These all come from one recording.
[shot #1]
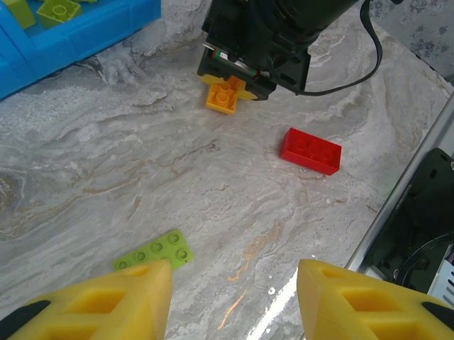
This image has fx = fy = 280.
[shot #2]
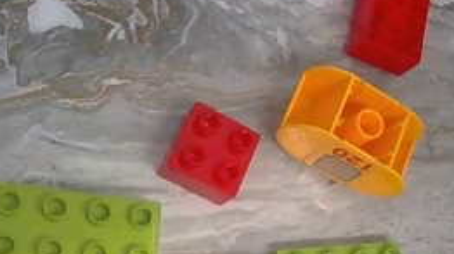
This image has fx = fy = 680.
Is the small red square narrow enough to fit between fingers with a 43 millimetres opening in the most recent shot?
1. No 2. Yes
2
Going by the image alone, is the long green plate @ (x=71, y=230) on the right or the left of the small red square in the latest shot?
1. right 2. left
2
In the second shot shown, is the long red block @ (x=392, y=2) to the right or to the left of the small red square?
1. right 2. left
1
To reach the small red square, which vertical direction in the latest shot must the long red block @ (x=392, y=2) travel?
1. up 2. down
2
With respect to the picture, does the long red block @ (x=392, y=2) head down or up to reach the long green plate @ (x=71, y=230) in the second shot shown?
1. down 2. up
1
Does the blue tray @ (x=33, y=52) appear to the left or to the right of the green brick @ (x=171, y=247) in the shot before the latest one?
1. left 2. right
1
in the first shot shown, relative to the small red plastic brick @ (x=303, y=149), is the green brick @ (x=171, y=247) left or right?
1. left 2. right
1
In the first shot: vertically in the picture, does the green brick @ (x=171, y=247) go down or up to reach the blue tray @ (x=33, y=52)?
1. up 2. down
1
